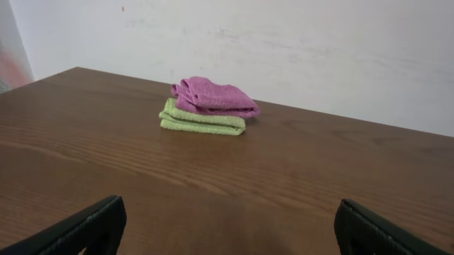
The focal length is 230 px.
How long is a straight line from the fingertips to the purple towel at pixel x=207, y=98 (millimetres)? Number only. 339
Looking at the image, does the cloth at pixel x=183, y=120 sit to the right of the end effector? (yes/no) No
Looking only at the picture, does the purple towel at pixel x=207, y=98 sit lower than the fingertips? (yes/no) No
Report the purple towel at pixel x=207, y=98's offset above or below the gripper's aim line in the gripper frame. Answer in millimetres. 65 down
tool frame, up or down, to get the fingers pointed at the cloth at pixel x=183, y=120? down
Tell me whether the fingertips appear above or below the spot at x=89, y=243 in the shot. Above
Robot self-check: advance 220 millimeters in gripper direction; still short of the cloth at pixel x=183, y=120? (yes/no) Yes
